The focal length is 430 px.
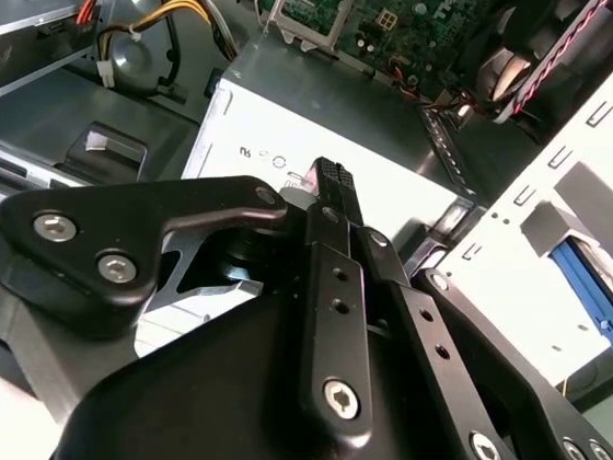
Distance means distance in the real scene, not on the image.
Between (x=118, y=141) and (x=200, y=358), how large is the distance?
176mm

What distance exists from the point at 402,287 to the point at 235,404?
0.169 ft

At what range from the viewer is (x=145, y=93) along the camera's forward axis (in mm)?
342

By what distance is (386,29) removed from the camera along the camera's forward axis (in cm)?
29.2

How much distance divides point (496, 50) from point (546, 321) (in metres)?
0.356

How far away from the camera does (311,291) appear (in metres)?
0.085

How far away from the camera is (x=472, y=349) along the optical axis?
10.3 centimetres

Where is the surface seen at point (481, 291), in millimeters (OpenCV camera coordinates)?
(186, 66, 464)

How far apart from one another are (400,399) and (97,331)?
54 millimetres

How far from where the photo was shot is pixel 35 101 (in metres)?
0.277

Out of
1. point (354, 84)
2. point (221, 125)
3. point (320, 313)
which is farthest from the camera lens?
point (354, 84)

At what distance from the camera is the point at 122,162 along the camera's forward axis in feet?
0.715

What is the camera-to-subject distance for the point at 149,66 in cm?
33.2

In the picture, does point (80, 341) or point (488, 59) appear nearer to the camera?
point (80, 341)

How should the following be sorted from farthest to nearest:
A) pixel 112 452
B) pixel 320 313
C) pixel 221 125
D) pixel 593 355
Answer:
pixel 593 355 > pixel 221 125 > pixel 320 313 > pixel 112 452

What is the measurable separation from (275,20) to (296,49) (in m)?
0.023

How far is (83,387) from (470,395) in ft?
0.207

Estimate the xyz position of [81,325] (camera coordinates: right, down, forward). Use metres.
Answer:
(-0.036, 0.015, 0.070)

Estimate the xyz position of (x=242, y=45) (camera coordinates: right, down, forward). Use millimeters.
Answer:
(-48, -139, 319)

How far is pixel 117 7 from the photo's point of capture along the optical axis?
12.11 inches

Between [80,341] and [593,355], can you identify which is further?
[593,355]

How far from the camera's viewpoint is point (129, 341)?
74mm
